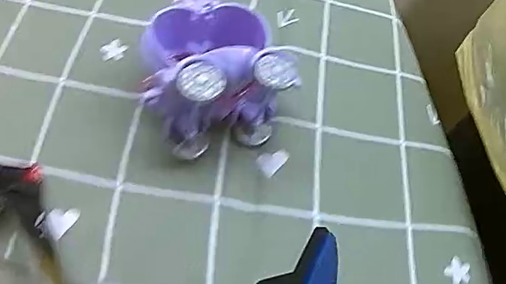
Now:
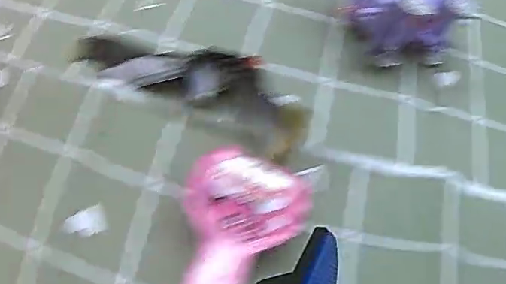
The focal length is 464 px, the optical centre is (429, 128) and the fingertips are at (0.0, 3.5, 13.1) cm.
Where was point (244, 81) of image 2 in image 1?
[14, 203]
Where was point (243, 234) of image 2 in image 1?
out of view
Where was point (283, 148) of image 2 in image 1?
out of view
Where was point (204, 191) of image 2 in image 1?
out of view
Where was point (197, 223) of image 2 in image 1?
out of view
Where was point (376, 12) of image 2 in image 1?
[156, 94]
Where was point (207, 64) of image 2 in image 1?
out of view
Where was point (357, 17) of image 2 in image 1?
[143, 100]
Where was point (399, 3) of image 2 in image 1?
[181, 82]
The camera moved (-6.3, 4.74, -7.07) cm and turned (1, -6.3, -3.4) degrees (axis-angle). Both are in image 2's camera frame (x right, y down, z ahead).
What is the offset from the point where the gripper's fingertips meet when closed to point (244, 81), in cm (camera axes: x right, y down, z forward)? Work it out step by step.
Match in image 1: (14, 203)
Lens distortion: too large to triangulate
Estimated depth ≈ 22.4 cm
Right of the camera ≈ -9.5 cm
Down from the camera ≈ -2.4 cm
Offset = (right, down, depth) - fingertips = (-9.5, -2.4, 22.4) - (0.0, 3.5, 13.1) = (-9.5, -5.9, 9.3) cm
Between the fingers? no
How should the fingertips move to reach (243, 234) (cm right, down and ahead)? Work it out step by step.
Match in image 1: out of view, so can't triangulate
Estimated depth ≈ 17.8 cm
Right of the camera ≈ -7.7 cm
Down from the camera ≈ 4.4 cm
Offset = (right, down, depth) - fingertips = (-7.7, 4.4, 17.8) - (0.0, 3.5, 13.1) = (-7.7, 0.9, 4.7) cm
Between the fingers? no
